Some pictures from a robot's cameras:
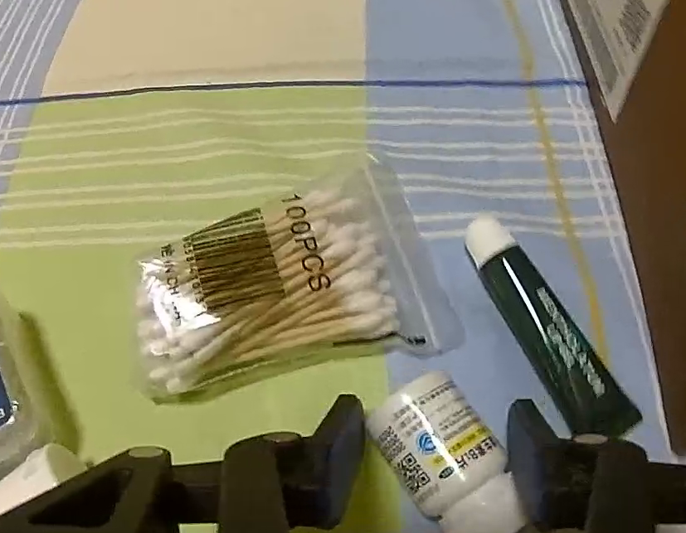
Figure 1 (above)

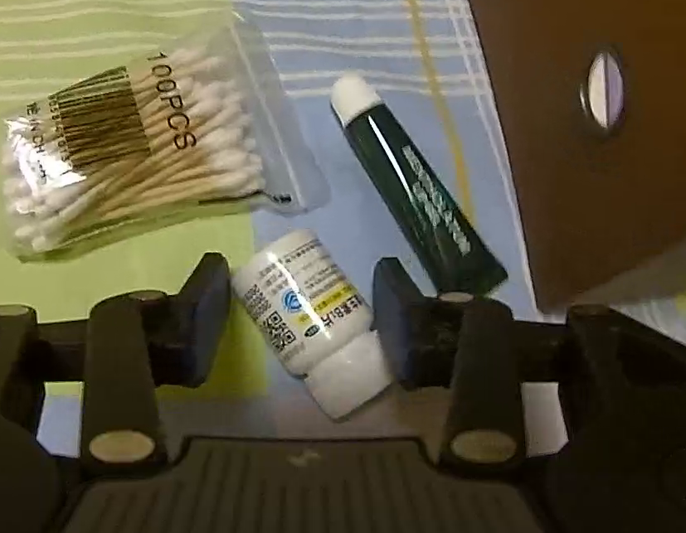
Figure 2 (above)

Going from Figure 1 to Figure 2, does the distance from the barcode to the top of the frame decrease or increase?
Decrease.
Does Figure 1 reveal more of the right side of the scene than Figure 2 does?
No.
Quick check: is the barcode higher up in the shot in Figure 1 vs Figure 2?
No.
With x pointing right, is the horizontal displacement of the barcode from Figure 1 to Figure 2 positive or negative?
Negative.
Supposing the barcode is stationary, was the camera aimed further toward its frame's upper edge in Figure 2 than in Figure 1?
No.
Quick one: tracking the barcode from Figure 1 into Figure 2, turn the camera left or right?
Left.
